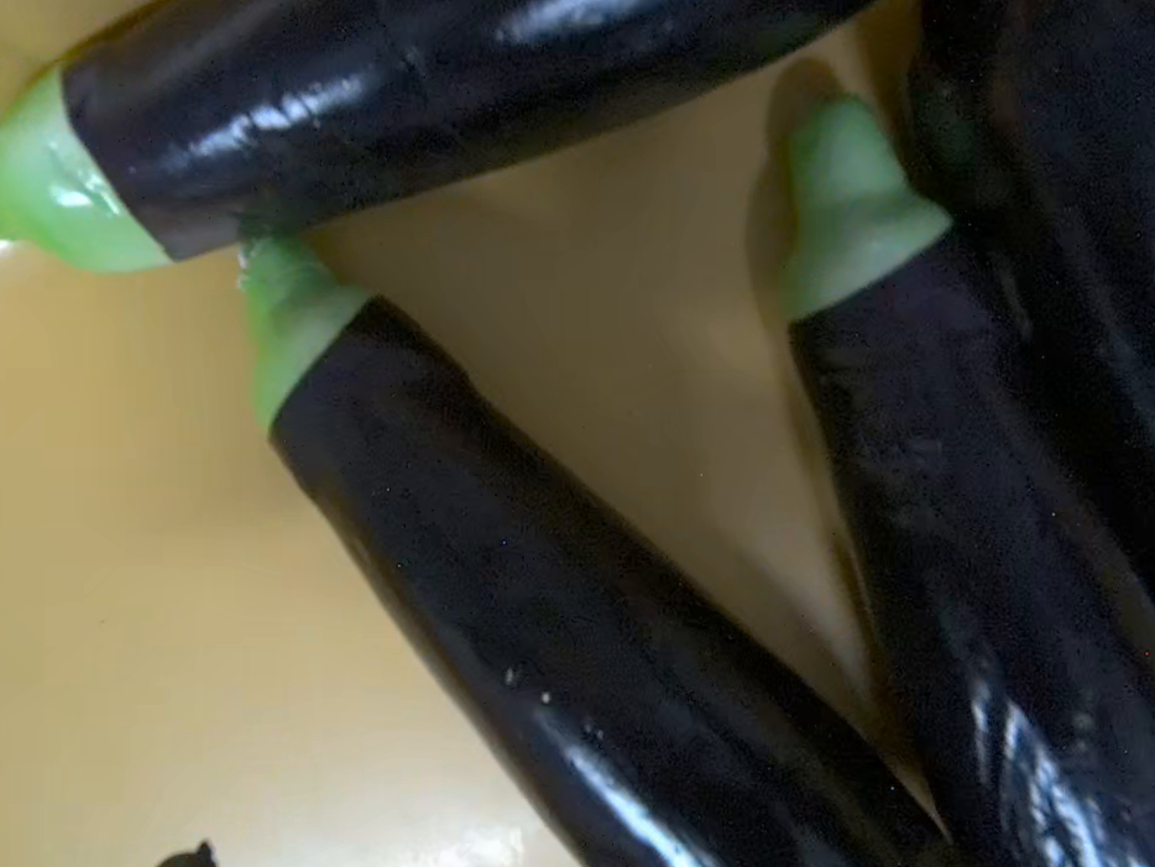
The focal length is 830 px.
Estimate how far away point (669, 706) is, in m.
0.115
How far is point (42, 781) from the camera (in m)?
0.152
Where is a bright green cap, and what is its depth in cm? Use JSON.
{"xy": [868, 220], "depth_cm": 12.6}
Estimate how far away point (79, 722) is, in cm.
15.1
